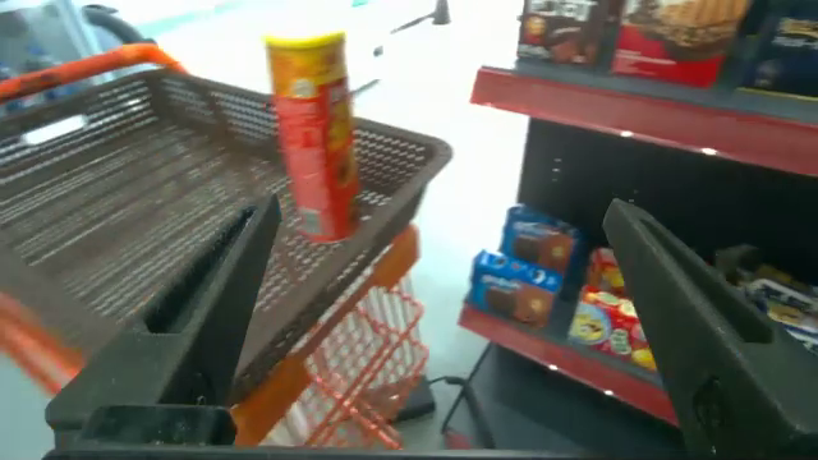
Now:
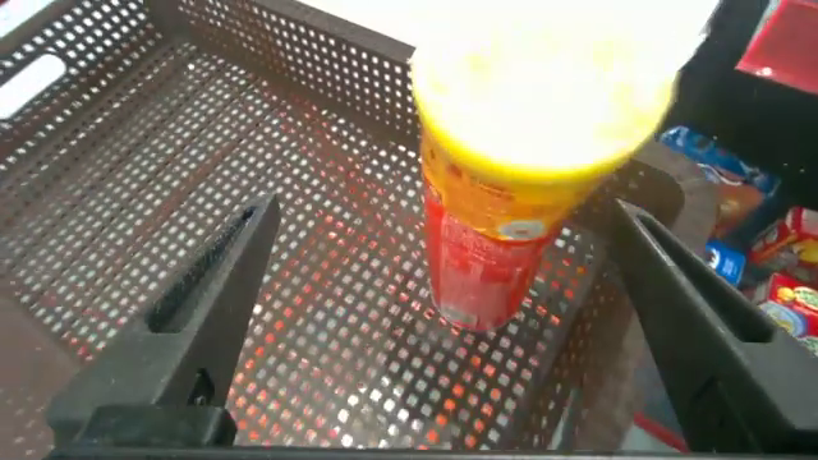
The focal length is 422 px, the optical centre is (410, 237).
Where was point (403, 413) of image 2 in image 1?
hidden
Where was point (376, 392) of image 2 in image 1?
hidden
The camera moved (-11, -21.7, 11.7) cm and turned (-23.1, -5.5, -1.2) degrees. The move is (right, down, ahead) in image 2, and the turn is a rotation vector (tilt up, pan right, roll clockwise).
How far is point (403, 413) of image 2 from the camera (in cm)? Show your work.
Same point in image 1: hidden, so can't triangulate
Depth by eye ≈ 28.5 cm
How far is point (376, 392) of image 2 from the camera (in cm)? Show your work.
Same point in image 1: hidden, so can't triangulate
Depth by eye ≈ 29.3 cm
